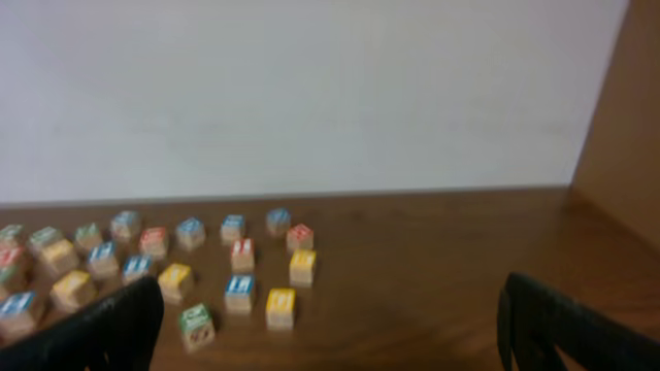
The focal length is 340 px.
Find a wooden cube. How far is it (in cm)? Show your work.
Pixel: (196, 321)
Edges: (190, 308), (202, 345)
Span in the image = sqrt((202 - 190)**2 + (345 - 308)**2) = 39 px
Actual span ~ 4.3 cm
Distance = focal length * actual span / span in the image = 340 * 4.3 / 39 = 37.5 cm
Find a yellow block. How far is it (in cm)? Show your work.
Pixel: (283, 295)
Edges: (267, 300), (294, 300)
Span in the image = 294 - 267 = 27 px
Actual span ~ 3.1 cm
Distance = focal length * actual span / span in the image = 340 * 3.1 / 27 = 39.0 cm
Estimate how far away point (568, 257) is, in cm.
48.5
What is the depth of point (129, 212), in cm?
55.3
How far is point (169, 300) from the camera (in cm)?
42.7
